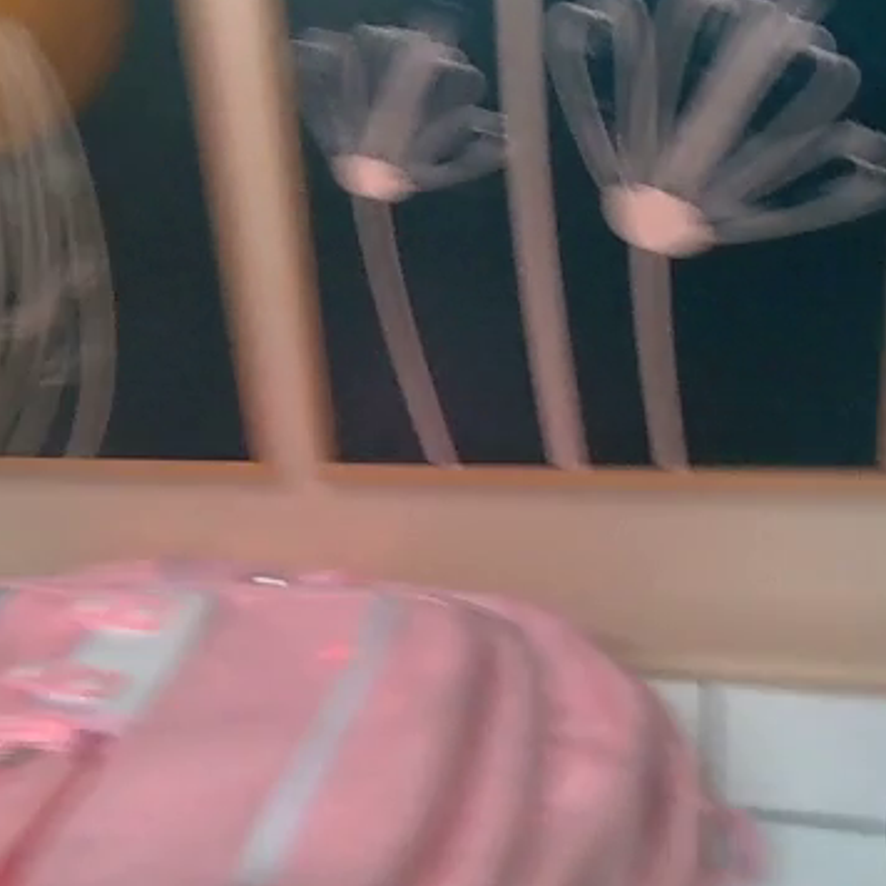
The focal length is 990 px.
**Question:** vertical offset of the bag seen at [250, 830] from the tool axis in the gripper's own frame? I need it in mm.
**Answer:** 219 millimetres down.

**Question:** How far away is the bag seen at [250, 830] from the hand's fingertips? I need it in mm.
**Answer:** Approximately 297 millimetres.

